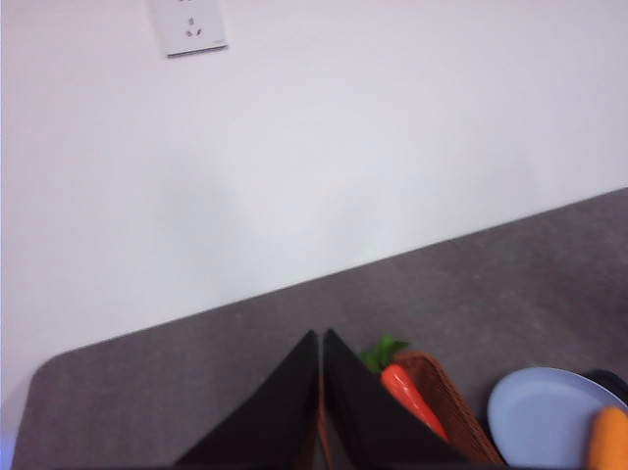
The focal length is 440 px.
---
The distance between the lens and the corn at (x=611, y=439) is 22.3 inches.
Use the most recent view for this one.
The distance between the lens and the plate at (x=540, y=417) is 25.0 inches.
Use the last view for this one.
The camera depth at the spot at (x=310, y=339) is 4.5 inches.
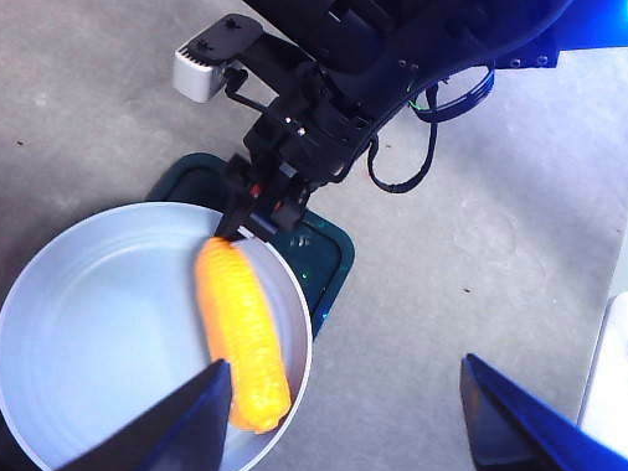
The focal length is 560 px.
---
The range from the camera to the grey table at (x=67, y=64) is 19.1 inches.
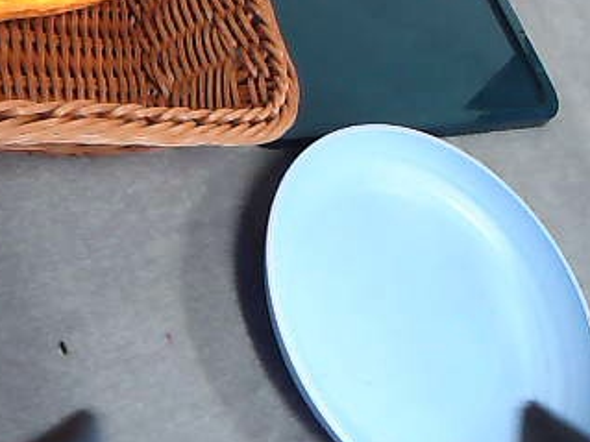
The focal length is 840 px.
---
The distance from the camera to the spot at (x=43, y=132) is 11.1 inches.
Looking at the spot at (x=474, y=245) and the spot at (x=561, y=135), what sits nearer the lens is the spot at (x=474, y=245).
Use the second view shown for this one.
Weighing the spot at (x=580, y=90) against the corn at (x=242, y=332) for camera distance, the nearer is the corn at (x=242, y=332).
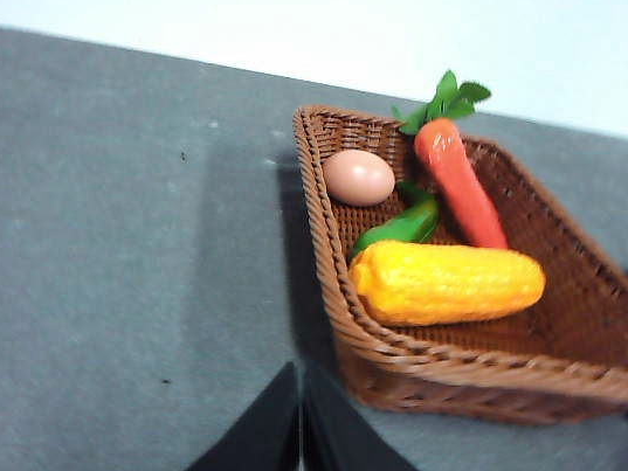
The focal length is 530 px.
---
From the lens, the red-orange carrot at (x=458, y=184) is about 16.7 inches away.
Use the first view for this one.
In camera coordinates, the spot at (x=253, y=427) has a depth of 3.0 inches.
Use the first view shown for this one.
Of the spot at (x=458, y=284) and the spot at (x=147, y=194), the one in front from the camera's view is the spot at (x=147, y=194).
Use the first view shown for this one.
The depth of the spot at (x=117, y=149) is 26.3 inches.
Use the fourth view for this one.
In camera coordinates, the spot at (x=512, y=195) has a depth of 17.4 inches.
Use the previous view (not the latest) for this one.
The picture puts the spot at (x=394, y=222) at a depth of 17.2 inches.
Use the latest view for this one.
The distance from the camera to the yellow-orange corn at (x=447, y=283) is 11.6 inches.
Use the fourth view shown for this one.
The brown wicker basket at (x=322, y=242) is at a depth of 10.9 inches.
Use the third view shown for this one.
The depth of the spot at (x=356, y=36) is 19.6 inches.
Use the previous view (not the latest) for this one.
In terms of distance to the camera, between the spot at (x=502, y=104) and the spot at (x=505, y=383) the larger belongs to the spot at (x=502, y=104).
